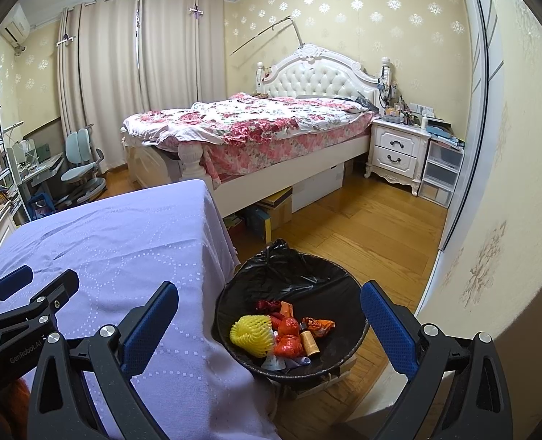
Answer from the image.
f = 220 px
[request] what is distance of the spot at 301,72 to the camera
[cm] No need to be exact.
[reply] about 225 cm
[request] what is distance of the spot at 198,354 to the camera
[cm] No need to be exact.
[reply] about 17 cm
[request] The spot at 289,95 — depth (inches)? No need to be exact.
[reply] about 99 in
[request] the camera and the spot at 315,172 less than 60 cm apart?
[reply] no
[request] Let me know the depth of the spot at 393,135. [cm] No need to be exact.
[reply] about 156 cm
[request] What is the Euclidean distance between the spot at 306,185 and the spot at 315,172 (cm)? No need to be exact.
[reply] about 10 cm
